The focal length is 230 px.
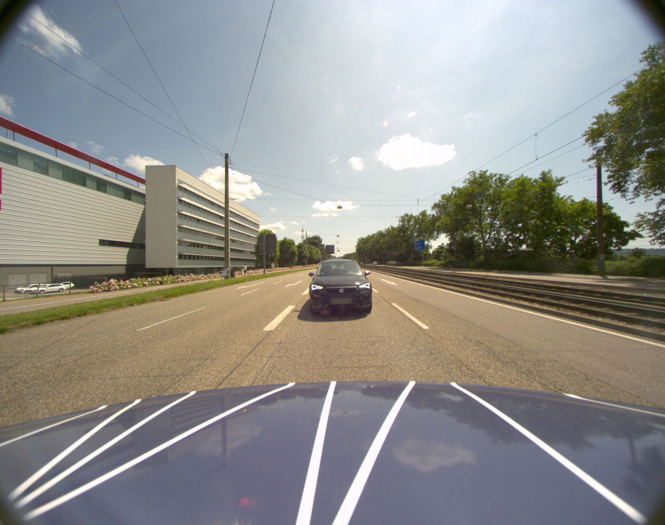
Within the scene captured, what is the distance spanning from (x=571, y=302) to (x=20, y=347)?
15.9 m

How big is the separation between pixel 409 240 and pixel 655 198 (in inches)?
2185

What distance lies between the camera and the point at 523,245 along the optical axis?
1459 inches

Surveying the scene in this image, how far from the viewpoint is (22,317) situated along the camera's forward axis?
729 cm

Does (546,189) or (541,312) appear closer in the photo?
(541,312)

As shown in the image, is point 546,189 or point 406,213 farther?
point 406,213

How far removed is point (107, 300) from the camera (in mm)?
10810

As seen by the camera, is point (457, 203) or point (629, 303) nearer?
point (629, 303)

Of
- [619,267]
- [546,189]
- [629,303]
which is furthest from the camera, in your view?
[546,189]

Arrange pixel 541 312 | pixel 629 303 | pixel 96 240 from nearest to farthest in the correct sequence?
pixel 541 312
pixel 629 303
pixel 96 240

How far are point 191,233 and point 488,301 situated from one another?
227 ft

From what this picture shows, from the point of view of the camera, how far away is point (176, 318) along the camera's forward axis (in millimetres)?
7633

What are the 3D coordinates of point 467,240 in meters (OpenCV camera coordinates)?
(26.80, -4.99, 46.84)

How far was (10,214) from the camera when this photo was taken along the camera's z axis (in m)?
40.0

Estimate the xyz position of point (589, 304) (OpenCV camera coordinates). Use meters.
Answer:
(9.13, 1.40, 8.33)

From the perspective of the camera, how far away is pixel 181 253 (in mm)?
57798

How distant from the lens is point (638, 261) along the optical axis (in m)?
20.8

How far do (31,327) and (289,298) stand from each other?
7.77 m

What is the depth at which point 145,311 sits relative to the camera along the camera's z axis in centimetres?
888

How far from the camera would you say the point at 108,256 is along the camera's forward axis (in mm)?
56663

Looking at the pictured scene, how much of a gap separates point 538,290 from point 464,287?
3594 millimetres

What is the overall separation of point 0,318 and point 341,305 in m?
10.9

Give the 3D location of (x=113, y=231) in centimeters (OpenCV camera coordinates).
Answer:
(-5463, -827, 5779)
